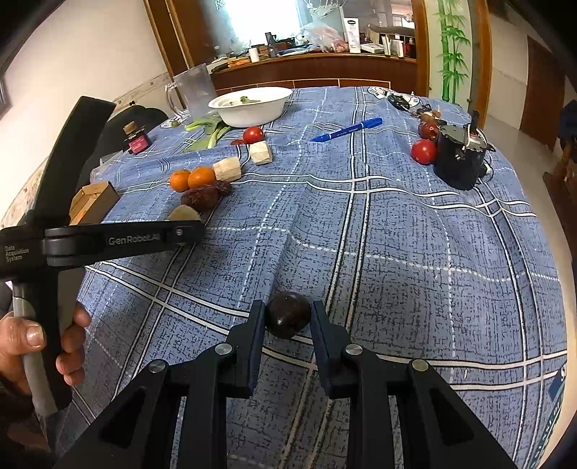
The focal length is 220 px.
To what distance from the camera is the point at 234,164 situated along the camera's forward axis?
24.0cm

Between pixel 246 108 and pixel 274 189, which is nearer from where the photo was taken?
pixel 274 189

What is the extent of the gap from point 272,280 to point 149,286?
0.123 meters

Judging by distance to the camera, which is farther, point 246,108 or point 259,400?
point 246,108

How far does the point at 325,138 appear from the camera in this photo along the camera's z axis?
0.271 metres

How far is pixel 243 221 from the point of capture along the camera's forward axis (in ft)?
0.671

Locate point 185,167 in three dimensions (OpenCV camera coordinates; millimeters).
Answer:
(-157, -129, 310)

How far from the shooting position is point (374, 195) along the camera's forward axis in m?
0.190

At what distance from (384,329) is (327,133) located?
259mm

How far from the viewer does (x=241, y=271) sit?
6.70 inches

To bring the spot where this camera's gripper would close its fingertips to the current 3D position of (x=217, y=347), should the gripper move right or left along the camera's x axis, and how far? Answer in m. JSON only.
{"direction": "left", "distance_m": 0.026}

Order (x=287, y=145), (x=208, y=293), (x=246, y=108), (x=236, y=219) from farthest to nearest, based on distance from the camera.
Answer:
(x=246, y=108)
(x=287, y=145)
(x=236, y=219)
(x=208, y=293)

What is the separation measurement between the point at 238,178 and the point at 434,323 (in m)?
0.243

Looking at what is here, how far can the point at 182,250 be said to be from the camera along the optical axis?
0.198 meters

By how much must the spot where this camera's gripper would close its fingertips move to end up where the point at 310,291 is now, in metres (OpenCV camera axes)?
(0.017, -0.007, 0.020)

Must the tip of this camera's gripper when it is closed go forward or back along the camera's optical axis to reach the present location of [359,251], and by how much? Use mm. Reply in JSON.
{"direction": "forward", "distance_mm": 31}

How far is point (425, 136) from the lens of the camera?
239mm

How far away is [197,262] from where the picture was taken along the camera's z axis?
0.610 feet

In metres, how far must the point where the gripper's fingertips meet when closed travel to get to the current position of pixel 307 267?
0.042

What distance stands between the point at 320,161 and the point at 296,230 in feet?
0.352

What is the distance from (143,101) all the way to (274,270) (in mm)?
1784

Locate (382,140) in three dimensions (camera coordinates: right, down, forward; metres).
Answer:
(0.130, -0.146, 0.251)

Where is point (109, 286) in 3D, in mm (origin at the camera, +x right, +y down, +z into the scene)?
(-199, 42, 190)

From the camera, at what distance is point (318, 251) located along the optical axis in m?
0.168

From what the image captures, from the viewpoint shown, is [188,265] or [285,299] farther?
[188,265]

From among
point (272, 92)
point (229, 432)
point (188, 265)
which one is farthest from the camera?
point (272, 92)

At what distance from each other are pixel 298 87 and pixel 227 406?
3.368 feet
